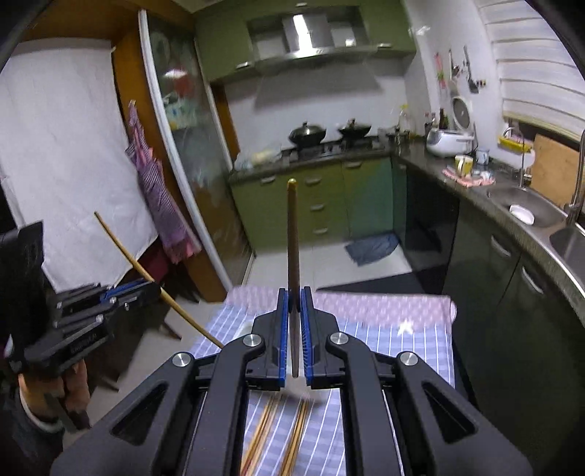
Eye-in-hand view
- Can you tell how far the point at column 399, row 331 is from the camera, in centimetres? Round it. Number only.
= 42
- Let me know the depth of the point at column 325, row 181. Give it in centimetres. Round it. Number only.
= 166
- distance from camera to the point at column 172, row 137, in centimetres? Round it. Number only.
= 99
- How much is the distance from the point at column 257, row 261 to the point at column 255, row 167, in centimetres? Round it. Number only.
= 85
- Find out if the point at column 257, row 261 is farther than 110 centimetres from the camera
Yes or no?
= Yes
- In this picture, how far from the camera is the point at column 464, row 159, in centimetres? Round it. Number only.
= 76
